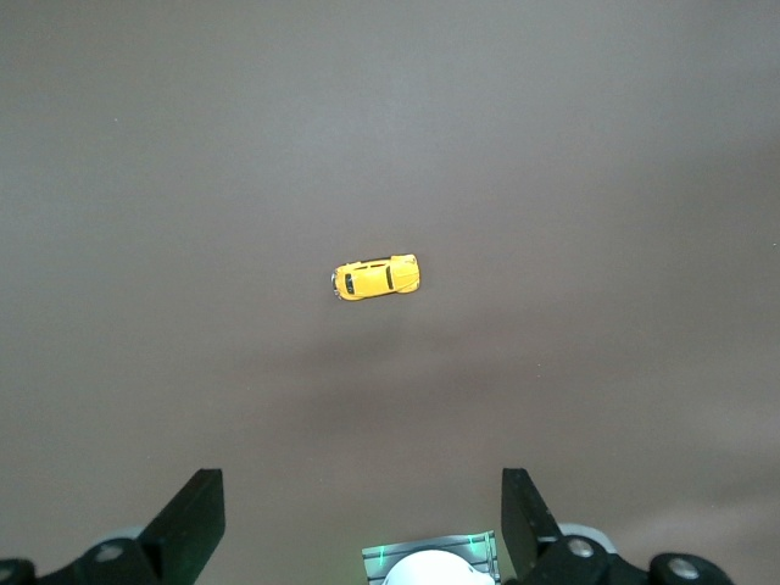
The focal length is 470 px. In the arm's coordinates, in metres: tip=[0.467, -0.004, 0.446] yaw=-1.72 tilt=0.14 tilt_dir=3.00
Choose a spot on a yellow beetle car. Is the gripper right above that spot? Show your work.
Yellow beetle car: pixel (363, 279)
Where the gripper would land: (385, 271)
Error right in the picture ≈ -0.026 m
Error up in the picture ≈ -0.009 m
Picture right, in the arm's axes = (cos(yaw), sin(yaw)) = (cos(-1.72), sin(-1.72)) = (-0.149, -0.989)
Picture up, in the arm's axes = (-sin(yaw), cos(yaw)) = (0.989, -0.149)
Move = error right × picture right + error up × picture up = -0.026 × (-0.149, -0.989) + (-0.009) × (0.989, -0.149) = (-0.005, 0.027) m
Target = tip + move = (0.467, -0.004) + (-0.005, 0.027) = (0.462, 0.023) m
Length of the move = √((-0.005)² + 0.027²) = 0.027 m
Lined up (within 0.02 m)? 0.027 ≥ 0.02, so no
